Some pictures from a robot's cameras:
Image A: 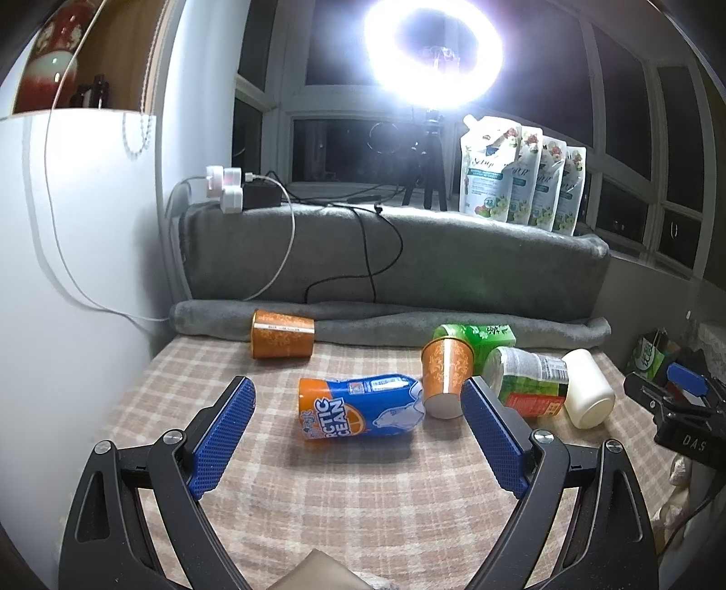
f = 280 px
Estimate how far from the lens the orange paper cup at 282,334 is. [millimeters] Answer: 355
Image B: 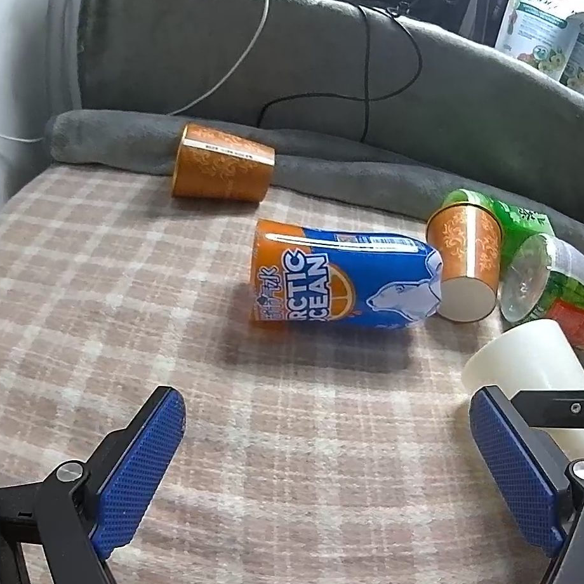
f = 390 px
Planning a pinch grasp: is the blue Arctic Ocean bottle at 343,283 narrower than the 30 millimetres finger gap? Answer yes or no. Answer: no
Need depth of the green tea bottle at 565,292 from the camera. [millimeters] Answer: 258
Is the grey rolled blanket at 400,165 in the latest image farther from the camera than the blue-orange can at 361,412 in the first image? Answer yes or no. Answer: yes
